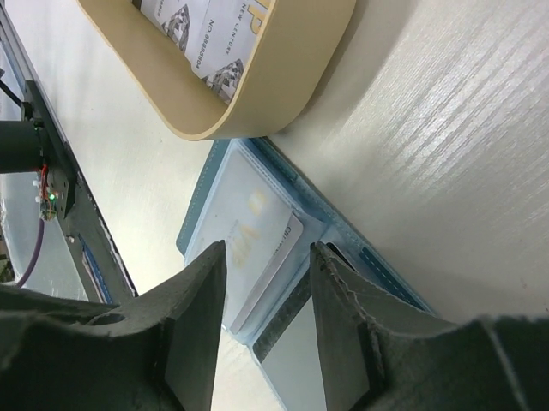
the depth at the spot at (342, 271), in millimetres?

about 108 millimeters

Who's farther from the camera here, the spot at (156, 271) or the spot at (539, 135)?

the spot at (156, 271)

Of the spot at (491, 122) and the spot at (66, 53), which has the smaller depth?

the spot at (491, 122)

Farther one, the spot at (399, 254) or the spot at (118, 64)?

the spot at (118, 64)

